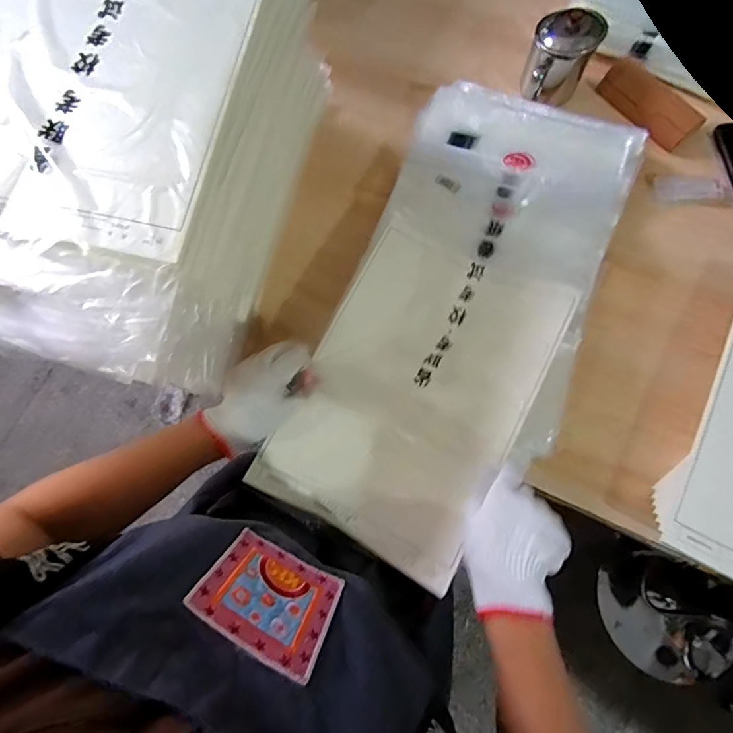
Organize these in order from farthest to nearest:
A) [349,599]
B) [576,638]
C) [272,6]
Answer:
1. [576,638]
2. [272,6]
3. [349,599]

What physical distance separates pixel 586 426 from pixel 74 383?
1.580 meters

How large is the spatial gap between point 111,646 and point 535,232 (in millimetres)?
583

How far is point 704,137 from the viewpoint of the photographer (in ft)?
2.144

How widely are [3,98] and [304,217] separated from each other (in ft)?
1.144

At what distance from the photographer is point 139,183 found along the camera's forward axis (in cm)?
34.3

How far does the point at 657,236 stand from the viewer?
63.3 centimetres

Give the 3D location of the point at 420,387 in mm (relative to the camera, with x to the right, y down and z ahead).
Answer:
(64, 25, 523)

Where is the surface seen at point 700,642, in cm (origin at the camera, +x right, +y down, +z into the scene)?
(83.4, 68.7, 110.8)

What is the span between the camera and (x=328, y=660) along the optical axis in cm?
25.7

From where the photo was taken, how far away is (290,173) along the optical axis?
1.986ft

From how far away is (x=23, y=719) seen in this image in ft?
0.552

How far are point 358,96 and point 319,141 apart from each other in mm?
117

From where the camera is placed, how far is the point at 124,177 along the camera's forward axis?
0.344 meters

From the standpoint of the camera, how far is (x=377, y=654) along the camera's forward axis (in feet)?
0.916

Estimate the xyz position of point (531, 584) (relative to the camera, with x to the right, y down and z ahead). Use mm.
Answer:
(139, 184, 376)

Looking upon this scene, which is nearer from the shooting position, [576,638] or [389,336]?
[389,336]

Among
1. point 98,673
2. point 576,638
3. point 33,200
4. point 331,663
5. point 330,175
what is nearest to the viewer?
point 98,673

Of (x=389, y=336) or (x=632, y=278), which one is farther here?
(x=632, y=278)

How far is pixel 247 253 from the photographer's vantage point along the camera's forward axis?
1.684ft

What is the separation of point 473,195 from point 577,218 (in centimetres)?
14.0

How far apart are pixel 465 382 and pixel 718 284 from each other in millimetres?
402

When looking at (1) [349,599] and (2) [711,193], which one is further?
(2) [711,193]
